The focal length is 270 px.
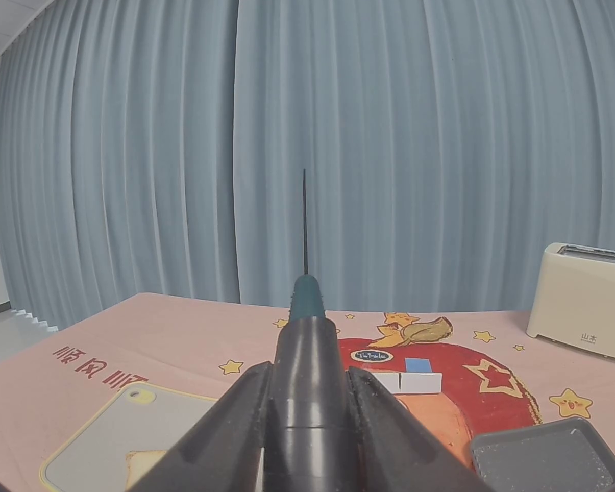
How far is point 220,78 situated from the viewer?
0.995m

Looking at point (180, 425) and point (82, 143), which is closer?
point (180, 425)

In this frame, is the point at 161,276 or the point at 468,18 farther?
the point at 161,276

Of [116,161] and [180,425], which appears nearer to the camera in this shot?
[180,425]

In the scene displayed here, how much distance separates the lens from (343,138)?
3.160 feet

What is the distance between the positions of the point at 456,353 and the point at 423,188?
28.10 inches

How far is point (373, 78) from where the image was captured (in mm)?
904

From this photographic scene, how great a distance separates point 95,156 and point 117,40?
2.365 feet

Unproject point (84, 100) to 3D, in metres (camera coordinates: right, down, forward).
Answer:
(-1.392, -0.887, 1.205)

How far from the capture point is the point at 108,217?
4.329 feet

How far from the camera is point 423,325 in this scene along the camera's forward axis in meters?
0.488

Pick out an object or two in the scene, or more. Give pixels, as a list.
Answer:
- toaster (598, 300)
- grey tray (545, 466)

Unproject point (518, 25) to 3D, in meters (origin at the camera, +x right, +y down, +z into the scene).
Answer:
(0.884, -0.915, 0.694)

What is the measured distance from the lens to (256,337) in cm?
47.8

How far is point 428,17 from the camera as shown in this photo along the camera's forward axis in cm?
77.2

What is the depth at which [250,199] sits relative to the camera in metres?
1.074

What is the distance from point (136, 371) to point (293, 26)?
1.257m

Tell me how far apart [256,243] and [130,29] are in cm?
144.3
